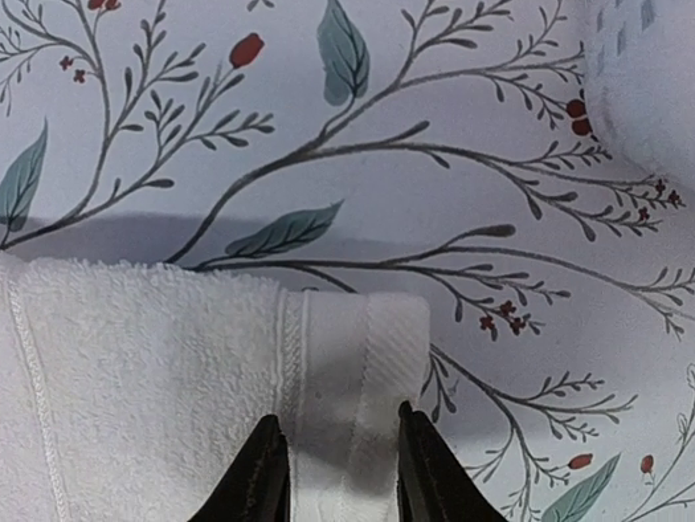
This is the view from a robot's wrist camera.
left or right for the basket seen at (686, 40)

Right

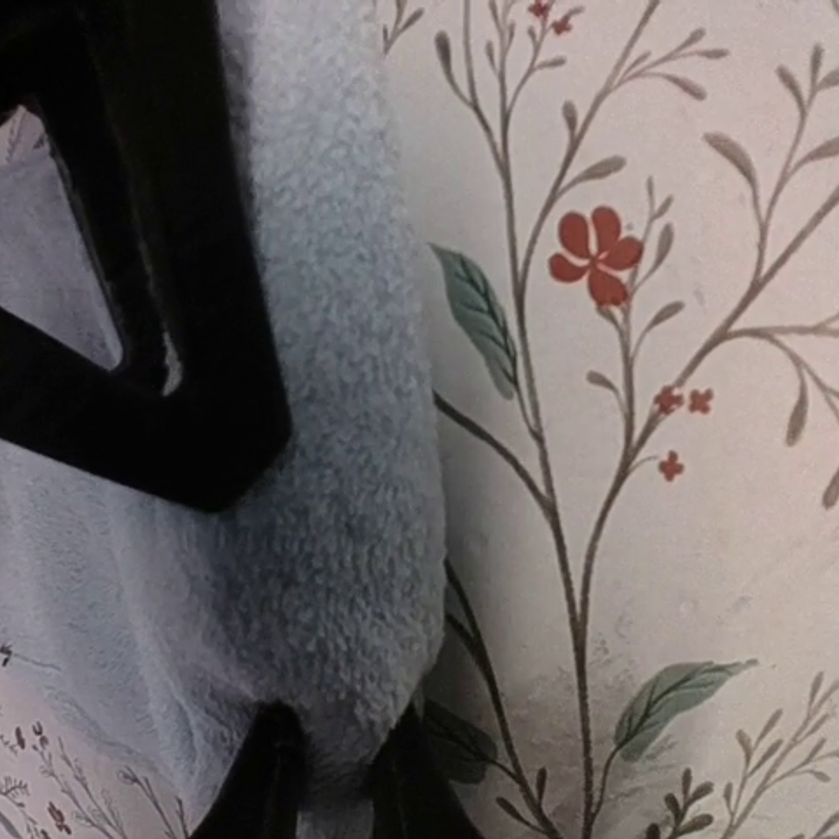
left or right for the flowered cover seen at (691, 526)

Right

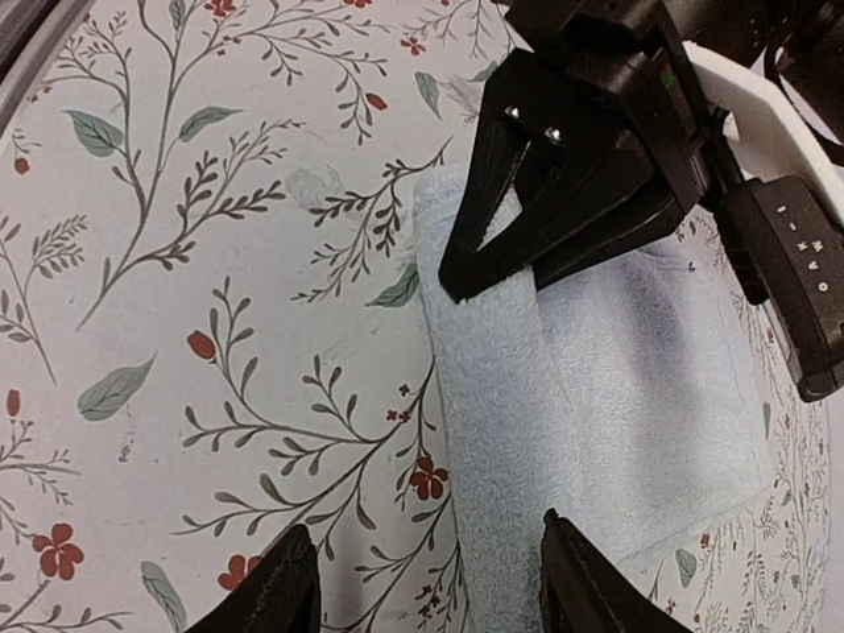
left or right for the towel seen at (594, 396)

Right

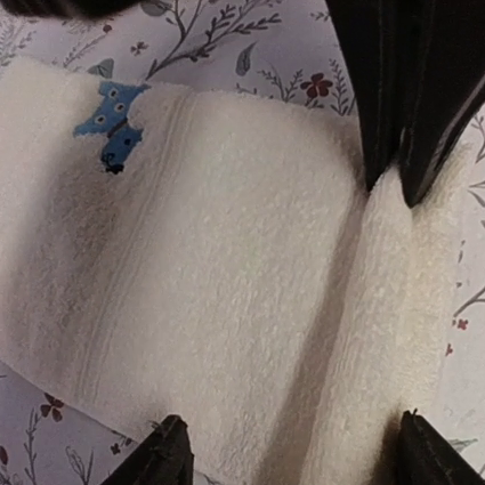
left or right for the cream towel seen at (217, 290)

Left

